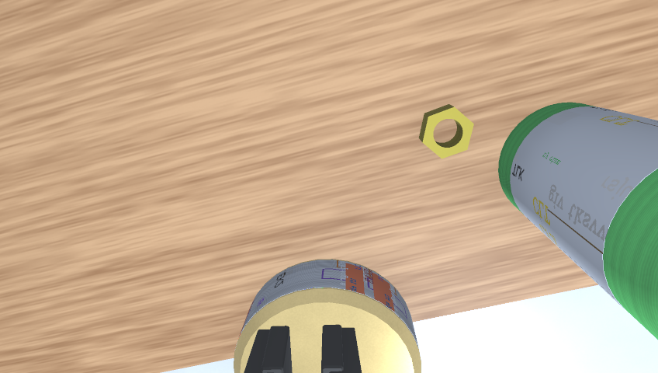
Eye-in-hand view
Question: Could you estimate how far the nut @ column 457, row 139 is from the camera?
Answer: About 18.3cm.

Question: how far away is the can @ column 334, row 302 from the camera in this shot
Answer: About 17.7cm.

Question: At what distance from the camera does pixel column 95, row 100 appear?
Answer: About 19.1cm.

Question: Is the camera more than 47cm away from pixel column 4, row 172? (yes/no)
Answer: No.

Question: Need depth of pixel column 209, row 61 from the camera.
Answer: About 18.4cm.

Question: Which one is deeper in the image, pixel column 164, row 147 or pixel column 179, row 367?
Answer: Pixel column 179, row 367.

